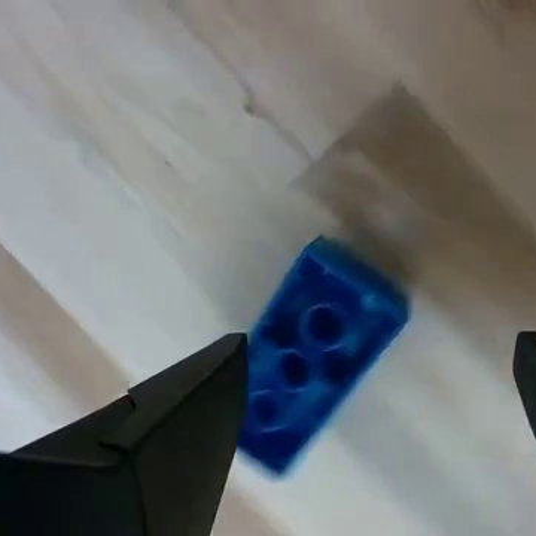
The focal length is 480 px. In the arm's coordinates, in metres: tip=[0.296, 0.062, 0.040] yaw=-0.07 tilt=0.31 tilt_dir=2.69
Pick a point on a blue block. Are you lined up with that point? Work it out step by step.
Blue block: pixel (313, 350)
Spot straight below the gripper: (394, 333)
Gap right in the picture ≈ -0.021 m
Gap up in the picture ≈ -0.005 m
Picture right, in the arm's axes = (cos(yaw), sin(yaw)) = (cos(-0.07), sin(-0.07)) = (0.998, -0.070)
Picture up, in the arm's axes = (-sin(yaw), cos(yaw)) = (0.070, 0.998)
Move = gap right · picture right + gap up · picture up = -0.021 · (0.998, -0.070) + (-0.005) · (0.070, 0.998) = (-0.021, -0.004) m
Target = tip + move = (0.296, 0.062) + (-0.021, -0.004) = (0.275, 0.058) m
Length of the move = √((-0.021)² + (-0.004)²) = 0.021 m
Lined up (within 0.02 m)? 0.021 ≥ 0.02, so no
